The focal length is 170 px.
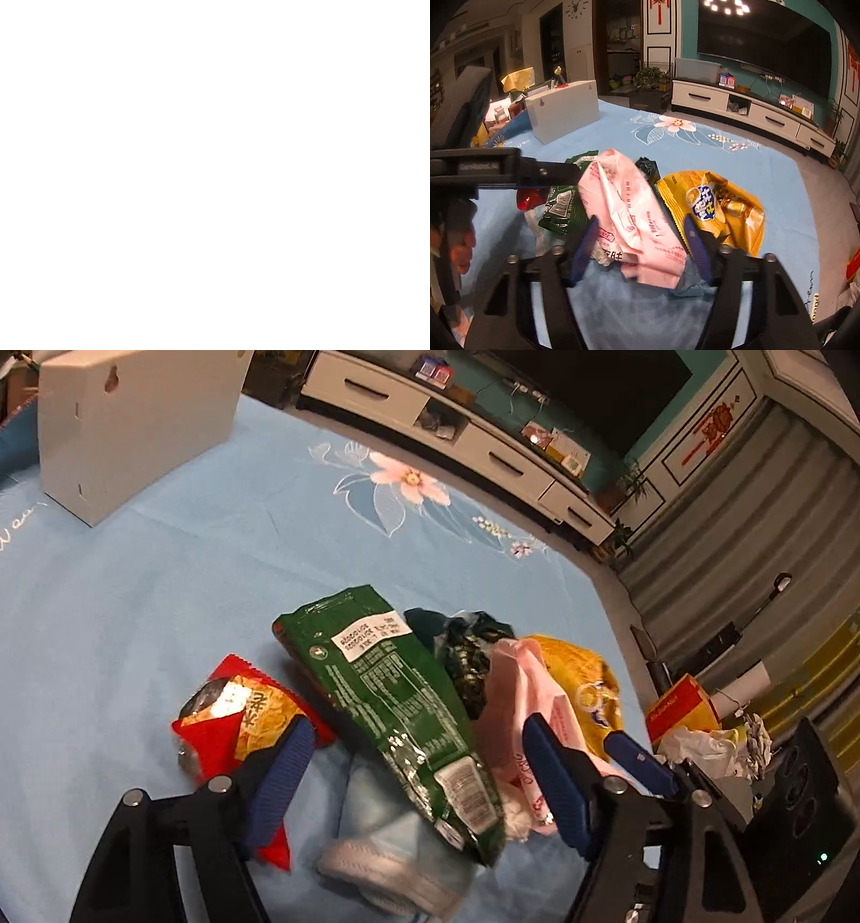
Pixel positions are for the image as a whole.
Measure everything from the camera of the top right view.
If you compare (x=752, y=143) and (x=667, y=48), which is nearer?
(x=752, y=143)

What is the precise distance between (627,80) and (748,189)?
12.872ft

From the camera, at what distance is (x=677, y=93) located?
1.682 m

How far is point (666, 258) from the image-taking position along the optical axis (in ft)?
0.341

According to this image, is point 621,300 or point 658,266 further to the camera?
point 621,300

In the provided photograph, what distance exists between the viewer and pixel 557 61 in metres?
3.022

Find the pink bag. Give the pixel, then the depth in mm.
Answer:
(629, 210), 123 mm

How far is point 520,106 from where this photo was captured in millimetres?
495

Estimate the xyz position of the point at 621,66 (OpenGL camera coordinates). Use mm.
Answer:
(-493, 2440, -3138)

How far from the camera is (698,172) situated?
166 millimetres

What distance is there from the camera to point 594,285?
0.444ft

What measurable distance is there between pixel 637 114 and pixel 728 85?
151.9 cm

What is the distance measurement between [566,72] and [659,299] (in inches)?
159.27

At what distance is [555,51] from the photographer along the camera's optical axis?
286.8cm

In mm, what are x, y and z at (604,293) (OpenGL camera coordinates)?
(-38, -116, -130)

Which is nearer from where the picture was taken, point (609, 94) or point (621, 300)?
point (621, 300)

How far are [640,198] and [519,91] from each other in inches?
31.01

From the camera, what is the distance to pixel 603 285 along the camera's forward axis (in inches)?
5.37
